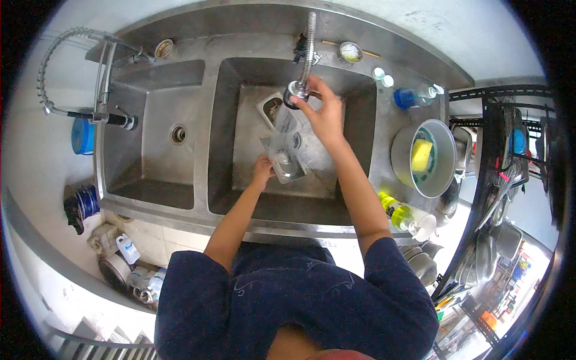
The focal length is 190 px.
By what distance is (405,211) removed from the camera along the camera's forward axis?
44.9cm

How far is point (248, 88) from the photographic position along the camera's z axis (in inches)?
29.22

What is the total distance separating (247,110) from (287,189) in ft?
1.348

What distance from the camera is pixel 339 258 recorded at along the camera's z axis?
567 millimetres

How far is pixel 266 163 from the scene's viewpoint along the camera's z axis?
57.6 centimetres

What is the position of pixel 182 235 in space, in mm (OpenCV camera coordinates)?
(-924, 484, 1486)

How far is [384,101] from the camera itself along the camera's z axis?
1.617ft

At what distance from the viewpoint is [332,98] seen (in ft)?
0.921

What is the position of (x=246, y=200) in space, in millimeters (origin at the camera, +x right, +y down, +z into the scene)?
(-92, 44, 472)

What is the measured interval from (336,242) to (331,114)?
0.434m

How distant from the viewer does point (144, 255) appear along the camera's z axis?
1565 millimetres

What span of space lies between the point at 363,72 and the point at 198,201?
67.8 cm

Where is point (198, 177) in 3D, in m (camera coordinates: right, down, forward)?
(-0.260, -0.018, 0.535)

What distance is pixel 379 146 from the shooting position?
527 mm

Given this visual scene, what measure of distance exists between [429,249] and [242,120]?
1.253m

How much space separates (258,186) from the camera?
52.3 centimetres
